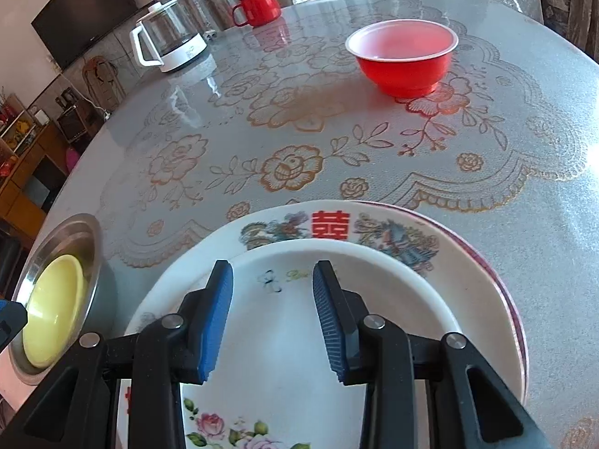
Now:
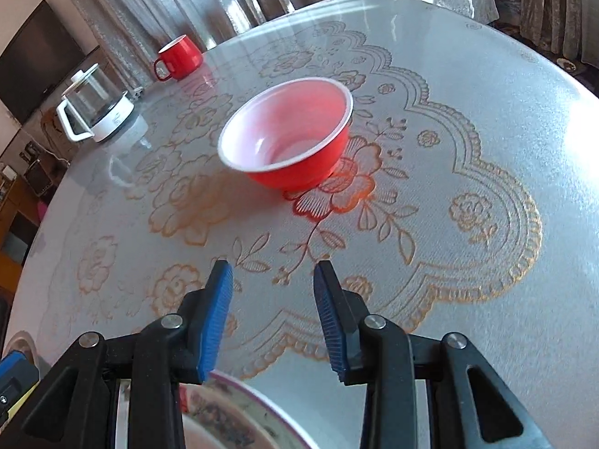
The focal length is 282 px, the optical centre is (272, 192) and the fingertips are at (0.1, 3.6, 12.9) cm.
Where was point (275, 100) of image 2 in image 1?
[388, 30]
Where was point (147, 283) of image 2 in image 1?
[252, 164]
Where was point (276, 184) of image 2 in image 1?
[396, 82]
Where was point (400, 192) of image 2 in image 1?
[489, 107]
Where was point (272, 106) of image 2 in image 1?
[386, 33]
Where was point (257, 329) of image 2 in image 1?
[390, 188]
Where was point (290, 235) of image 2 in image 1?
[407, 125]
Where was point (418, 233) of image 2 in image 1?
[508, 133]
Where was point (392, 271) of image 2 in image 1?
[495, 152]
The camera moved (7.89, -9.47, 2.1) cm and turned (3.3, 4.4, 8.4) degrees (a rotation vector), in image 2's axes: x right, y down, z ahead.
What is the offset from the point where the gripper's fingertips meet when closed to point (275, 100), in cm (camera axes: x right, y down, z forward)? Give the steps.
In image 1: (388, 30)
Lens distortion: too large to triangulate
Depth ≈ 25.5 cm
Right of the camera ≈ 0.3 cm
Down from the camera ≈ -8.7 cm
Offset = (right, down, depth) - fingertips = (0.3, -8.7, 25.5) - (0.1, 3.6, 12.9) = (0.2, -12.3, 12.6) cm
Between the fingers? no
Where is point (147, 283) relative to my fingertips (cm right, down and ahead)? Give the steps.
In image 1: (252, 164)
Lens distortion: too large to triangulate
Depth ≈ 24.2 cm
Right of the camera ≈ -12.0 cm
Down from the camera ≈ 8.7 cm
Offset = (right, down, depth) - fingertips = (-12.0, 8.7, 24.2) - (0.1, 3.6, 12.9) = (-12.1, 5.1, 11.3) cm
Between the fingers? no
